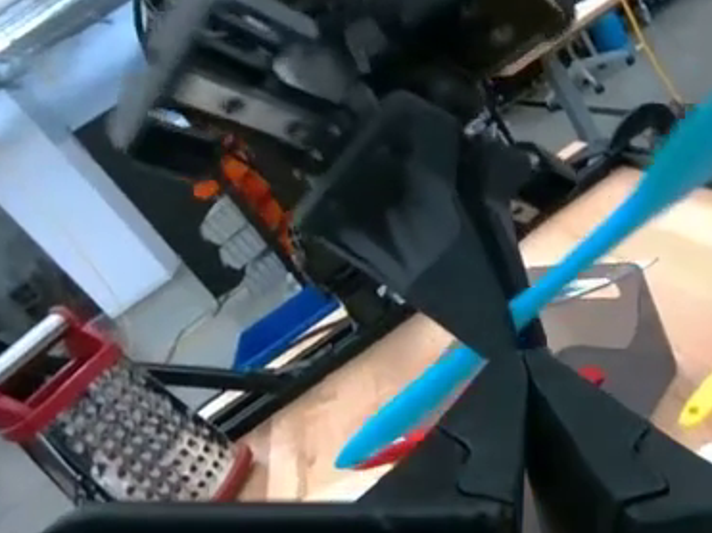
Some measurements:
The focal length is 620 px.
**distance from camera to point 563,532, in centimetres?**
roughly 7.5 centimetres

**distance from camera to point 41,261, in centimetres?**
roughly 533.3 centimetres

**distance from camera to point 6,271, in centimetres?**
roughly 527.6 centimetres

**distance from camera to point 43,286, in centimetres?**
roughly 537.1 centimetres

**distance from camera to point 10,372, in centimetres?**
roughly 61.8 centimetres

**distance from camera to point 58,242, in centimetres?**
roughly 532.8 centimetres

